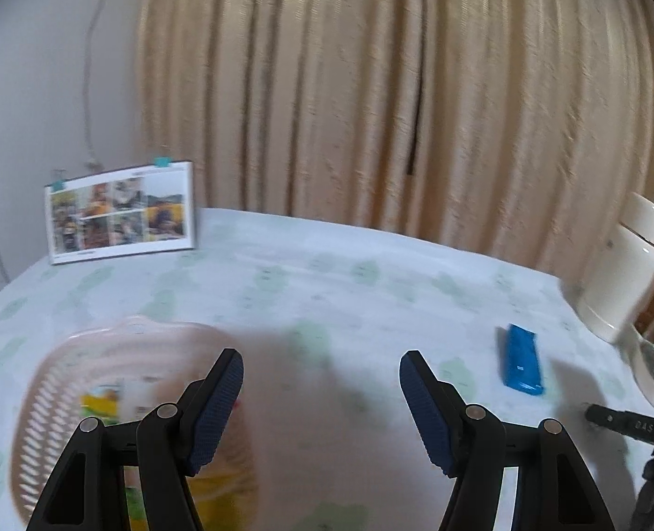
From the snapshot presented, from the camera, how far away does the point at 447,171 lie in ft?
2.42

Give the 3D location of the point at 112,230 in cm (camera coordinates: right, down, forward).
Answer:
(-34.2, -6.0, 36.5)

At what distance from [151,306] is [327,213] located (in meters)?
0.74

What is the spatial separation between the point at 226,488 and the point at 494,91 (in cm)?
102.6

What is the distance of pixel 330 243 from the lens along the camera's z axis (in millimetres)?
456

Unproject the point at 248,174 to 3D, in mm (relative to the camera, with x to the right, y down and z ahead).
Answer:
(-257, -301, 892)

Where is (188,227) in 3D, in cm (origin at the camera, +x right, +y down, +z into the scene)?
(-21.5, -6.2, 41.0)

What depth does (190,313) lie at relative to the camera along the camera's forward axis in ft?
0.96

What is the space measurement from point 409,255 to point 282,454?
1.158 feet

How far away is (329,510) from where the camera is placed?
5.35 inches

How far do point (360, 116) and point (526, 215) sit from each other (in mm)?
652

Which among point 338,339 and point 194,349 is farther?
point 338,339

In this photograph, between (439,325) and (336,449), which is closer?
(336,449)

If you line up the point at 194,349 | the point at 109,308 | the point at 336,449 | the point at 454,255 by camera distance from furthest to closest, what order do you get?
the point at 454,255 → the point at 109,308 → the point at 194,349 → the point at 336,449

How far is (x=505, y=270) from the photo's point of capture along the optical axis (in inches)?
17.09

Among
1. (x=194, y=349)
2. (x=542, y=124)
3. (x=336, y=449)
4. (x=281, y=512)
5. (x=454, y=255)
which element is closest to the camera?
(x=281, y=512)

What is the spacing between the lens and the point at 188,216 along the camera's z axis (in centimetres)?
40.7

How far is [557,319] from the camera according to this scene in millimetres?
345

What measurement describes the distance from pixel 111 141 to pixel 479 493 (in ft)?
4.14

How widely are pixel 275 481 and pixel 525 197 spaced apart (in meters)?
1.04

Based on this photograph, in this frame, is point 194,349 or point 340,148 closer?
point 194,349

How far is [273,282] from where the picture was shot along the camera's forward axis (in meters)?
0.36

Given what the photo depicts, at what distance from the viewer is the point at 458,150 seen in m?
0.68
